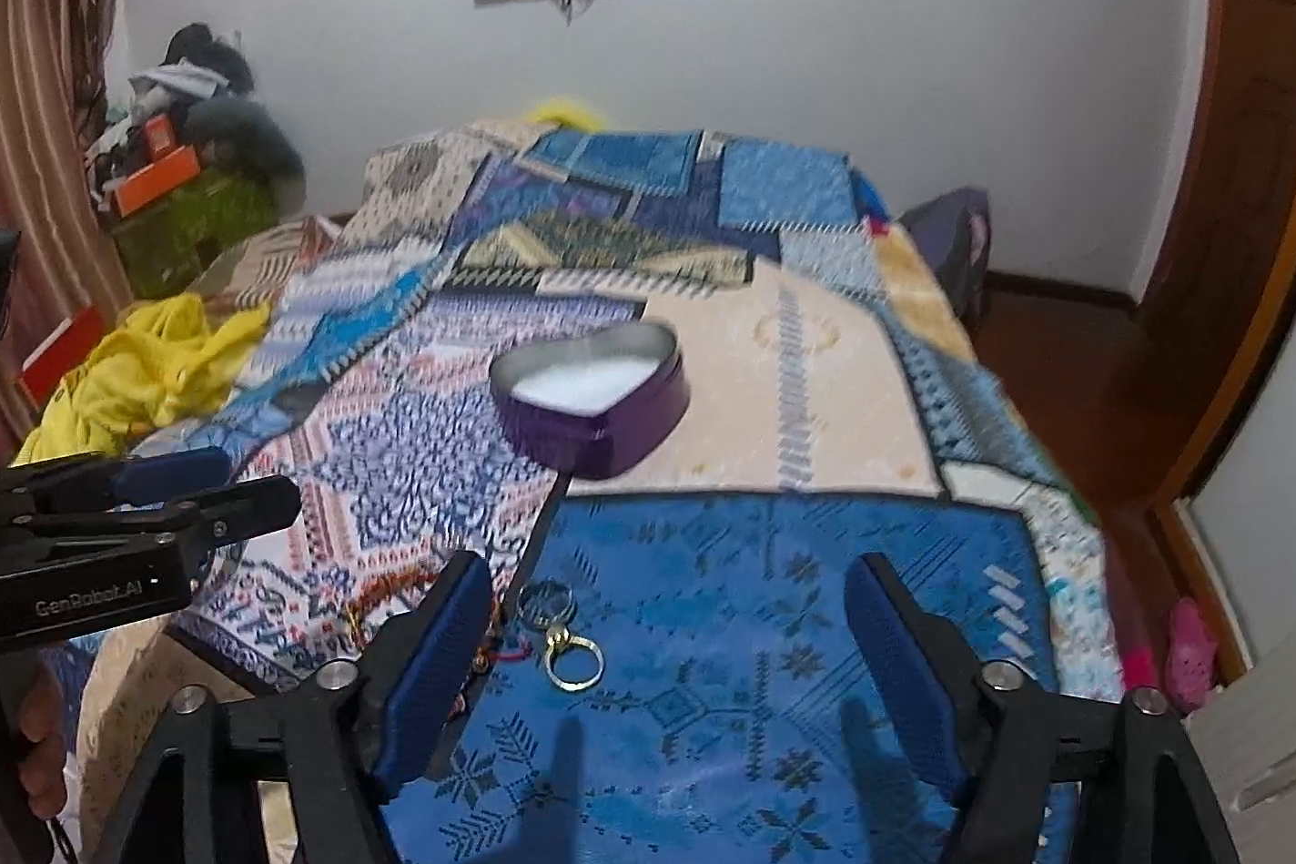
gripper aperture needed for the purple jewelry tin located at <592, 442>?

9.3cm

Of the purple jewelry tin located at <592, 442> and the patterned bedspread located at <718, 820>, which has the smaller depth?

The patterned bedspread

